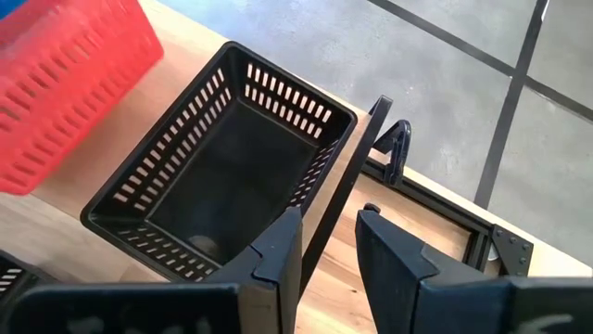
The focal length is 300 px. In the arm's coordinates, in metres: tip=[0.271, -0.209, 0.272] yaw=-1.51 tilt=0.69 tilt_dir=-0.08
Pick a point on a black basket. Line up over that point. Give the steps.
Black basket: pixel (232, 176)
Going straight down, the gripper lands at: (295, 245)
Error right in the picture ≈ -0.053 m
Error up in the picture ≈ 0.054 m
Picture right, in the arm's axes = (cos(yaw), sin(yaw)) = (cos(-1.51), sin(-1.51)) = (0.061, -0.998)
Picture up, in the arm's axes = (-sin(yaw), cos(yaw)) = (0.998, 0.061)
Move = error right × picture right + error up × picture up = -0.053 × (0.061, -0.998) + 0.054 × (0.998, 0.061) = (0.051, 0.056) m
Target = tip + move = (0.271, -0.209) + (0.051, 0.056) = (0.322, -0.153) m
Distance to move = √(0.051² + 0.056²) = 0.076 m
Already lined up (within 0.02 m)? 0.076 ≥ 0.02, so no
